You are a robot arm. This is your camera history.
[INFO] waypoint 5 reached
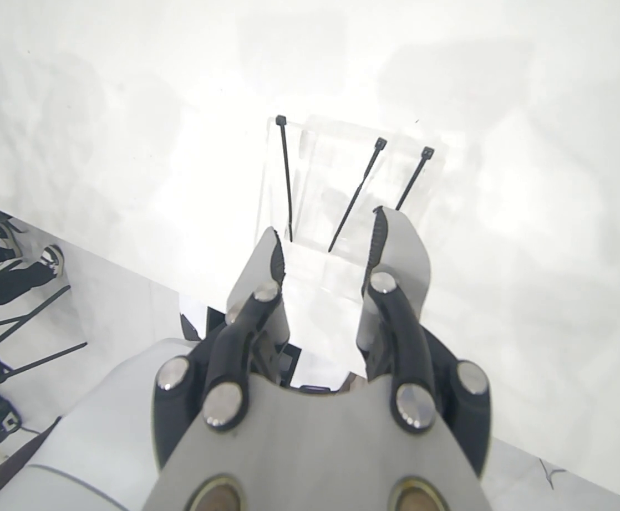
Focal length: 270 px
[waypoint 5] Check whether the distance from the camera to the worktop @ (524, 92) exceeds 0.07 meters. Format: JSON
{"result": true}
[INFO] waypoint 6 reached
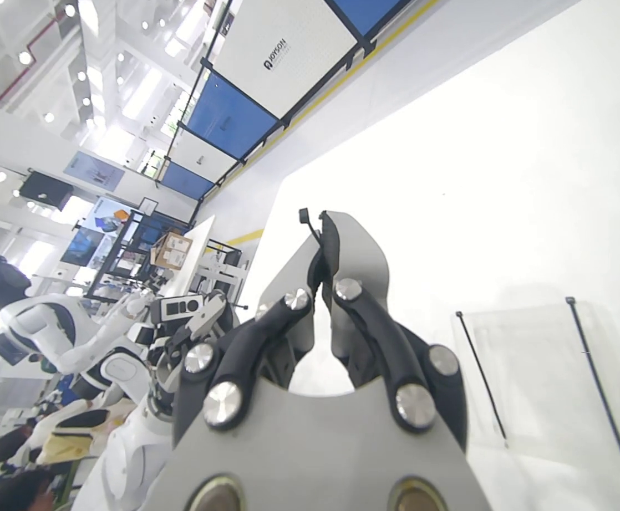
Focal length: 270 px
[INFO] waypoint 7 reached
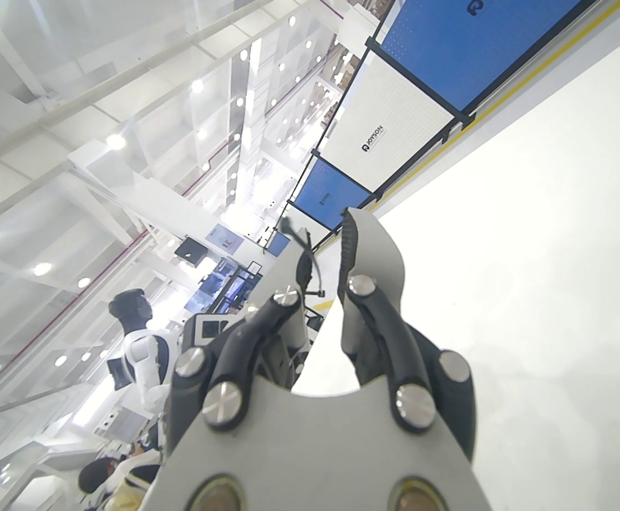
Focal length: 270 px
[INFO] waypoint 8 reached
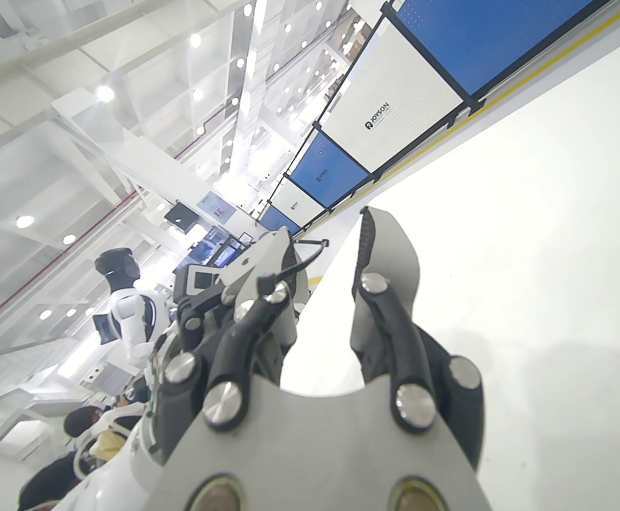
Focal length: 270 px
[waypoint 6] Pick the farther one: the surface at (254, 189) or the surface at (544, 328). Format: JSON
{"result": "surface at (254, 189)"}
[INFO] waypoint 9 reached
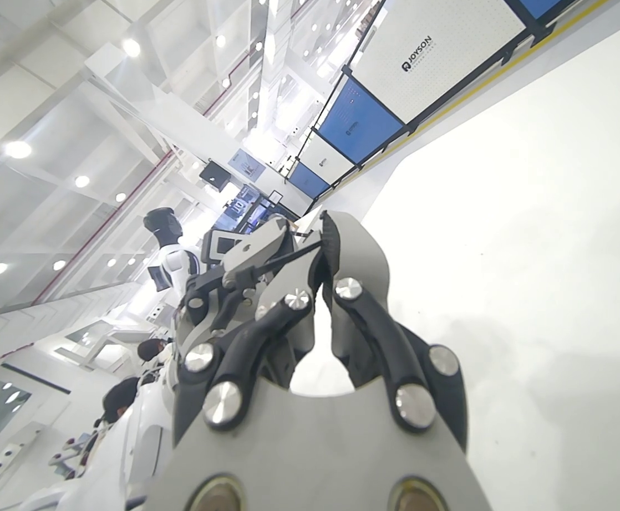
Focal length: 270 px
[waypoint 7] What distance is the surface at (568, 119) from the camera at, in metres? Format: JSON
{"result_m": 0.24}
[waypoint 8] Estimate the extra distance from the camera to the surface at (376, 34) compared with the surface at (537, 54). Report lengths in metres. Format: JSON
{"result_m": 0.35}
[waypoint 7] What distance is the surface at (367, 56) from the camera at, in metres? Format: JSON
{"result_m": 1.91}
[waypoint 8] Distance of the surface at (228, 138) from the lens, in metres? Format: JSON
{"result_m": 7.36}
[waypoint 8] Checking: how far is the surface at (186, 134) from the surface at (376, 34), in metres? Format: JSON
{"result_m": 6.65}
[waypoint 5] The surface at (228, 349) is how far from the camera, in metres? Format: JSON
{"result_m": 0.07}
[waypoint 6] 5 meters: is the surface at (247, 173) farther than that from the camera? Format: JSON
{"result": false}
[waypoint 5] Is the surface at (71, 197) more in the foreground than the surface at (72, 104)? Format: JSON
{"result": false}
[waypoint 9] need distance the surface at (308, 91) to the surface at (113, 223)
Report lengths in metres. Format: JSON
{"result_m": 6.21}
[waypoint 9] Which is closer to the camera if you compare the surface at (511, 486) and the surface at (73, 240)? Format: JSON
{"result": "surface at (511, 486)"}
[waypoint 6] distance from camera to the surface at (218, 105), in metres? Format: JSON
{"result_m": 2.92}
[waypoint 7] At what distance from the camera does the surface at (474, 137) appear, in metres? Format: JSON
{"result_m": 1.72}
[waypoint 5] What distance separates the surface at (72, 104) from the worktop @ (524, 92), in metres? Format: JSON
{"result_m": 0.35}
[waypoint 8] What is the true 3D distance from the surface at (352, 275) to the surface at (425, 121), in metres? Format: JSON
{"result_m": 2.40}
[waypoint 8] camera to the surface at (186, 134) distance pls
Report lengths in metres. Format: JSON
{"result_m": 6.91}
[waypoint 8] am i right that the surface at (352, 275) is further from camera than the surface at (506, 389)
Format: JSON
{"result": true}
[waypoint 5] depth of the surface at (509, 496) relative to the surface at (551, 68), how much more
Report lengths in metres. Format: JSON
{"result_m": 1.05}
